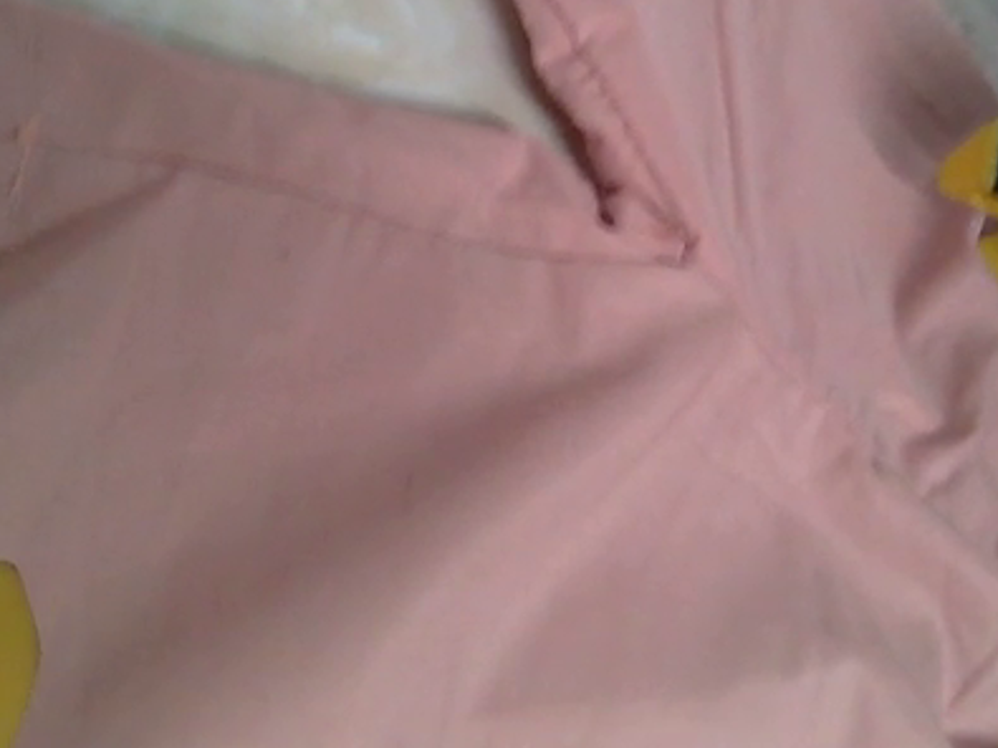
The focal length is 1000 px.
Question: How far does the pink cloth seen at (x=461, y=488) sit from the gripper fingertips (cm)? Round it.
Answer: Around 16 cm.

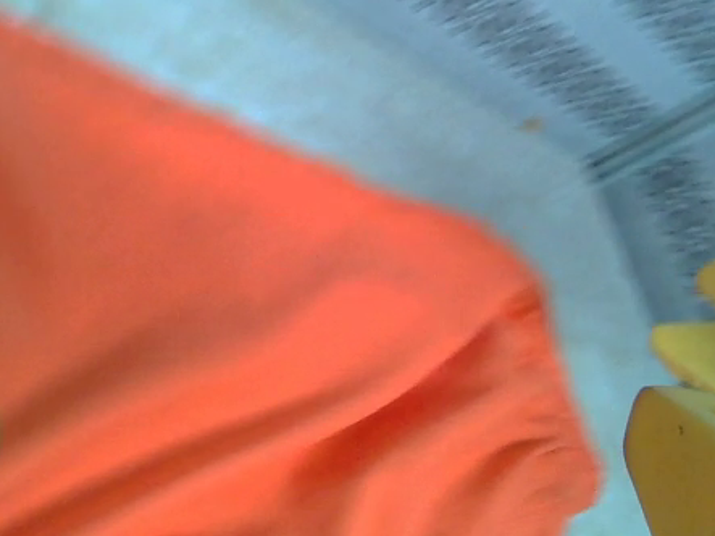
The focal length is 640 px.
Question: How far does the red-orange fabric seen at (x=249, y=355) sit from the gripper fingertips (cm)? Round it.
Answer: Around 22 cm.

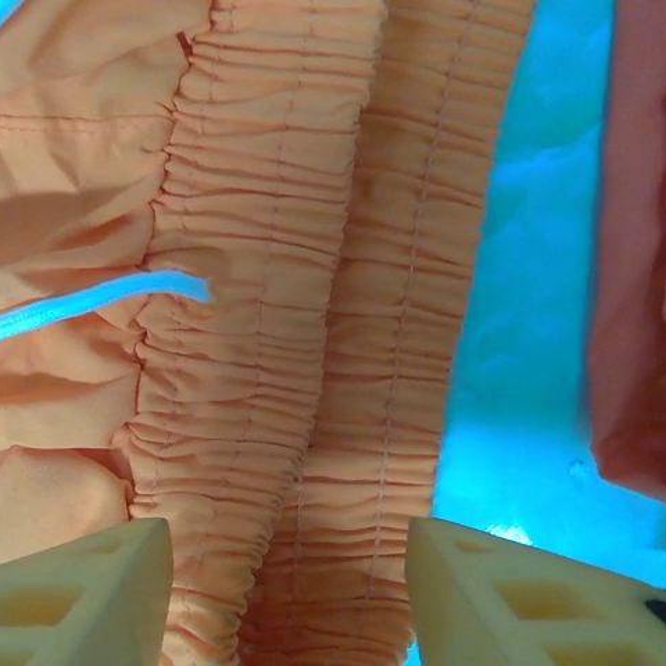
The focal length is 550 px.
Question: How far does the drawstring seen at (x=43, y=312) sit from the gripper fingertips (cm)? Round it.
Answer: Around 6 cm.

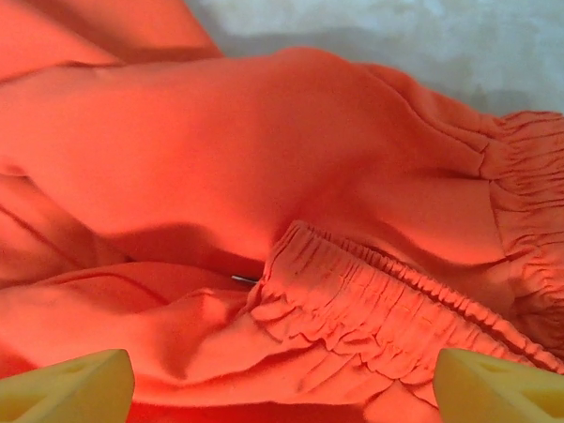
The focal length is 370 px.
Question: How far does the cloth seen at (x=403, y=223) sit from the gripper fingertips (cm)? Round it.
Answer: Around 11 cm.

